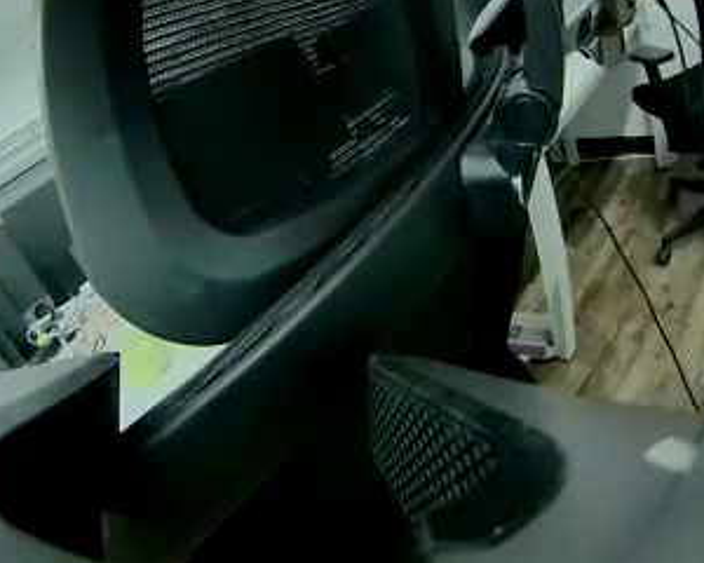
The image puts point column 3, row 76 at a depth of 1714 mm.
Between point column 50, row 226 and point column 503, row 5, the one closer to the camera is point column 503, row 5.
A string stretched from point column 151, row 395 to point column 503, row 5 would measure 714 mm.
Point column 458, row 8 appears at a camera distance of 1031 mm.
Along the depth axis, point column 41, row 163 lies beyond point column 550, row 353 by 1284 mm.
